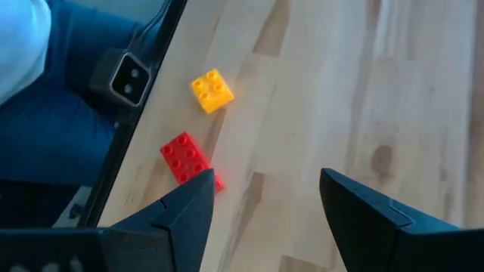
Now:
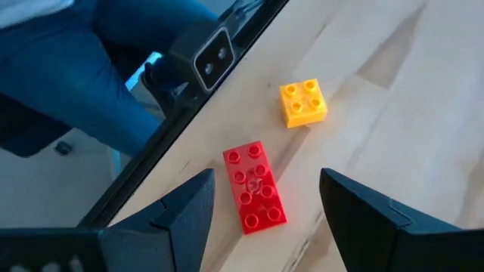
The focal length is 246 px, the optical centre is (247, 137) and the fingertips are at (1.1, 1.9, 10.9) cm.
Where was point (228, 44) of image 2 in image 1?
[138, 65]
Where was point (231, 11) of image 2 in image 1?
[131, 37]
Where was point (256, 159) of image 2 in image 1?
[186, 146]
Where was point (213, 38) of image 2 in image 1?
[121, 64]
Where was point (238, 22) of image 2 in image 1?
[142, 43]
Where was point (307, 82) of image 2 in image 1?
[209, 73]
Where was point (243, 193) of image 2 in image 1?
[182, 175]
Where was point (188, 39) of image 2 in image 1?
[101, 72]
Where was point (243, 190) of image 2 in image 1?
[181, 172]
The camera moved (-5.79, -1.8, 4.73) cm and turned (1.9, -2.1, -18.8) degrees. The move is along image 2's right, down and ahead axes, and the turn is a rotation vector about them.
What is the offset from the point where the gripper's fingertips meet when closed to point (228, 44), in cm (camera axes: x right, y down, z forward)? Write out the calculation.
Match in image 1: (138, 65)
Lens distortion: small
Without the rotation = (138, 65) rotated by (-1.9, 2.1, 18.8) degrees = (176, 46)
Parallax in x = 176 - 228 = -52 px
Pixels from centre = 176 - 247 = -71 px
Depth = (focal length × move right - pixels from centre × move ahead) / parallax = (246 × (-5.79) - (-71) × 4.73) / (-52) = (-1424.34 - (-335.83)) / (-52) = -1088.51 / (-52) = 20.9 cm
Right of the camera = (x - centre x) × depth / focal length = (228 - 247) × 20.9 / 246 = -1.6 cm
Down from the camera = (y - centre y) × depth / focal length = (44 - 137) × 20.9 / 246 = -7.9 cm
Offset = (right, down, depth) - fingertips = (-1.6, -7.9, 20.9) - (1.1, 1.9, 10.9) = (-2.7, -9.8, 10.0) cm
Between the fingers? no
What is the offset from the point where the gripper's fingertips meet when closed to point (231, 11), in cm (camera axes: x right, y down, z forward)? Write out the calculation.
Match in image 1: (131, 37)
Lens distortion: small
Without the rotation = (131, 37) rotated by (-1.9, 2.1, 18.8) degrees = (179, 18)
Parallax in x = 179 - 231 = -52 px
Pixels from centre = 179 - 247 = -68 px
Depth = (focal length × move right - pixels from centre × move ahead) / parallax = (246 × (-5.79) - (-68) × 4.73) / (-52) = (-1424.34 - (-321.64)) / (-52) = -1102.7 / (-52) = 21.2 cm
Right of the camera = (x - centre x) × depth / focal length = (231 - 247) × 21.2 / 246 = -1.4 cm
Down from the camera = (y - centre y) × depth / focal length = (11 - 137) × 21.2 / 246 = -10.9 cm
Offset = (right, down, depth) - fingertips = (-1.4, -10.9, 21.2) - (1.1, 1.9, 10.9) = (-2.5, -12.8, 10.3) cm
Between the fingers? no
